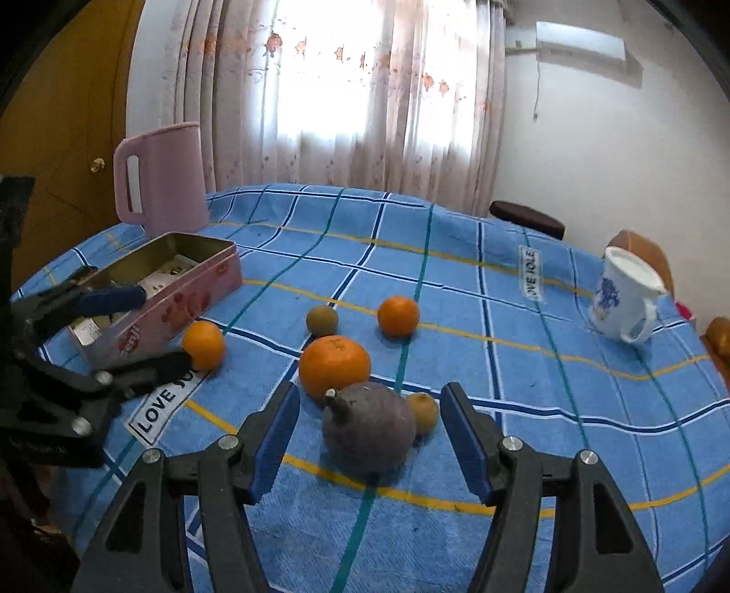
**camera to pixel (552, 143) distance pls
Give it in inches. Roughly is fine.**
Its depth is about 64 in.

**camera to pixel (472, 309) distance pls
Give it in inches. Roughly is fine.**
Its depth is about 11 in.

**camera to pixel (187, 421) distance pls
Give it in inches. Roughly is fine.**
Its depth is about 6 in.

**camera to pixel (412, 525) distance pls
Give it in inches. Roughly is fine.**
Its depth is about 4 in.

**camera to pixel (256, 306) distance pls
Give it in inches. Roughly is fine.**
Its depth is about 10 in.

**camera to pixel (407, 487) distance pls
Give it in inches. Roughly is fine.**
Its depth is about 5 in.

